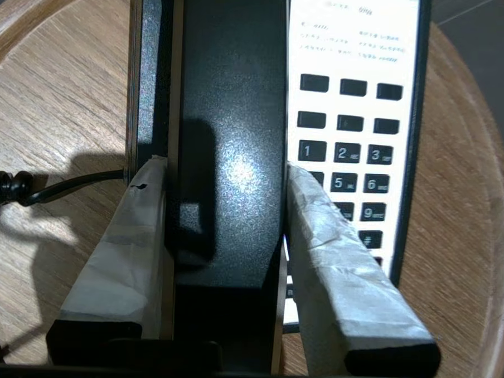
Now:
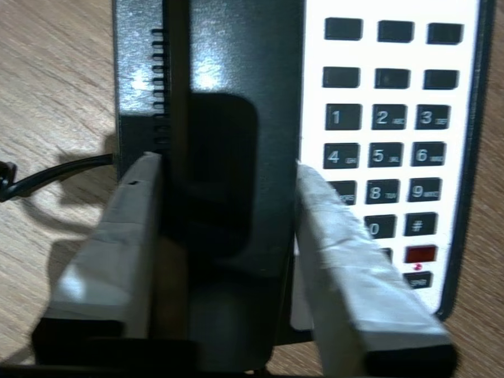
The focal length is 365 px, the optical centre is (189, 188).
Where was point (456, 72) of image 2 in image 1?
[398, 121]
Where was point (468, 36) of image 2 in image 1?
[407, 95]
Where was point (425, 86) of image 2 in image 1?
[374, 131]
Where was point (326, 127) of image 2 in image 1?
[299, 158]
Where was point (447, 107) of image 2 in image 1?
[391, 148]
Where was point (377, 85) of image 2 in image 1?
[338, 128]
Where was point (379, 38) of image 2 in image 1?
[341, 92]
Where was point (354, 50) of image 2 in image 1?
[322, 99]
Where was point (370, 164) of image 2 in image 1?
[332, 189]
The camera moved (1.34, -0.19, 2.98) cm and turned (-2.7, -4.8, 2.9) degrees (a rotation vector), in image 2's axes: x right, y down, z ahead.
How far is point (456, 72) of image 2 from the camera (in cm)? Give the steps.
In image 1: (398, 121)
Lens distortion: small
Corrected for the turn = (398, 121) rotated by (2.7, 4.8, -2.9) degrees = (439, 87)
Parallax in x = 439 − 456 = -17 px
Pixels from centre = 439 − 189 = 250 px
Depth = (focal length × move right − pixels from centre × move ahead) / parallax = (365 × 1.34 − 250 × 2.98) / (-17) = (489.1 − 745) / (-17) = -255.9 / (-17) = 15.1 cm
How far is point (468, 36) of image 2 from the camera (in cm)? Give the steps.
In image 1: (407, 95)
Lens distortion: small
Corrected for the turn = (407, 95) rotated by (2.7, 4.8, -2.9) degrees = (448, 58)
Parallax in y = 58 − 36 = 22 px
Pixels from centre = 58 − 188 = -130 px
Depth = (focal length × move down − pixels from centre × move ahead) / parallax = (365 × (-0.19) − (-130) × 2.98) / 22 = (-69.35 − (-387.4)) / 22 = 318.05 / 22 = 14.5 cm
